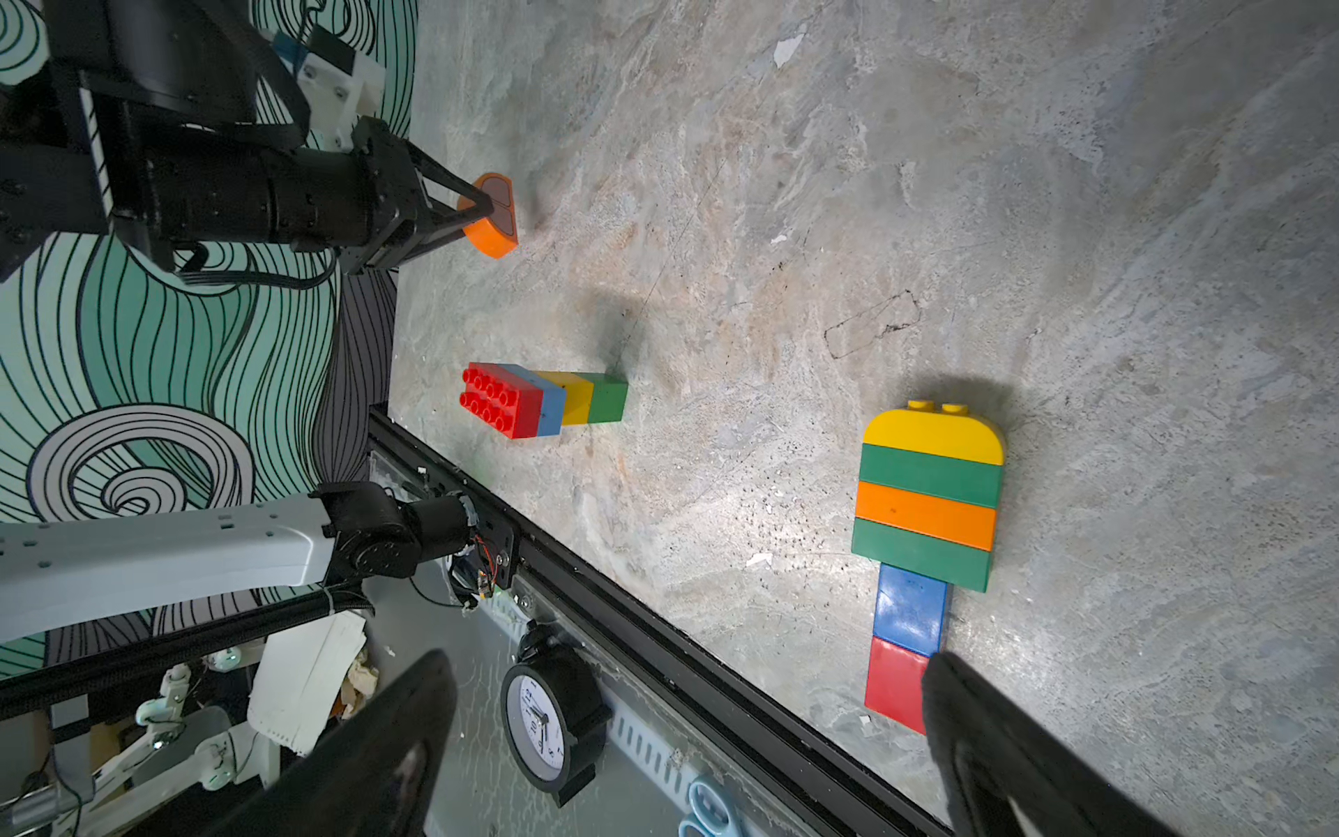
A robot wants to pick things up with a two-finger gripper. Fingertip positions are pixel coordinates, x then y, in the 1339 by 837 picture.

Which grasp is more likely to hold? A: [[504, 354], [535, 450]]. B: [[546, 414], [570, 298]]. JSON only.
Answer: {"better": "A", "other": "finger_hits_object"}

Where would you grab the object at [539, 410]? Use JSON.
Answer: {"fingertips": [[520, 453], [529, 338]]}

